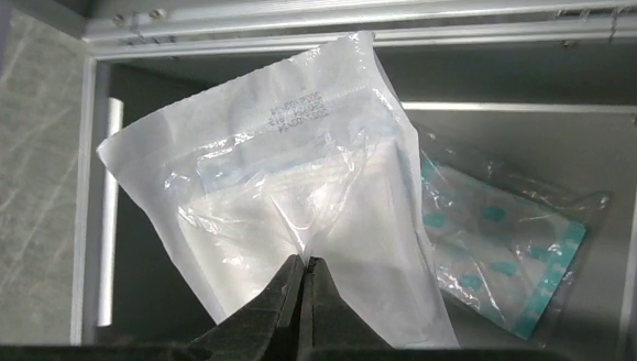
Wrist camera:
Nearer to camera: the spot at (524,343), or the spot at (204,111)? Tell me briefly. The spot at (204,111), by the look of it.
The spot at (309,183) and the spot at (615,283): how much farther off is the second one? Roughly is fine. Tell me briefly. That's about 78 mm.
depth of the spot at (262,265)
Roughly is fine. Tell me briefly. That's 157 mm.
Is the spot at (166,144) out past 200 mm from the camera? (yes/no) no
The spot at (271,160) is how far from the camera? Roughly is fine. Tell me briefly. About 155 mm from the camera.
